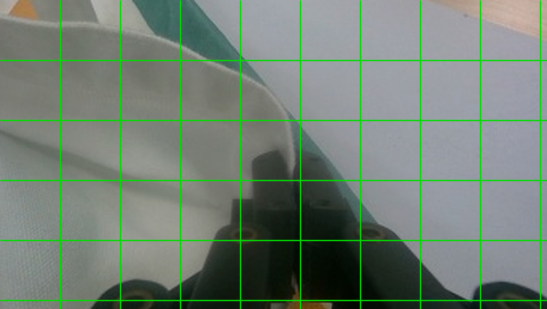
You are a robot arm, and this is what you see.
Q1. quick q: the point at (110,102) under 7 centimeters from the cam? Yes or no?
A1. No.

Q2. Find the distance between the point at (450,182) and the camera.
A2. About 18 centimeters.

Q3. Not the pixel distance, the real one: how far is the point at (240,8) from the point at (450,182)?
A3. About 18 centimeters.

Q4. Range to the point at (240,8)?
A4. About 25 centimeters.

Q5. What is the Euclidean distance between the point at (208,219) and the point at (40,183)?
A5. About 6 centimeters.

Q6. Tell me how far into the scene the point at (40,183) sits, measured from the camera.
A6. About 12 centimeters.

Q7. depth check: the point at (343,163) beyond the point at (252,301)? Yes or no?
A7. Yes.

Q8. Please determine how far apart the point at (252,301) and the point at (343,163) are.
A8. About 14 centimeters.

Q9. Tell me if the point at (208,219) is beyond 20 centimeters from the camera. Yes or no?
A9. No.

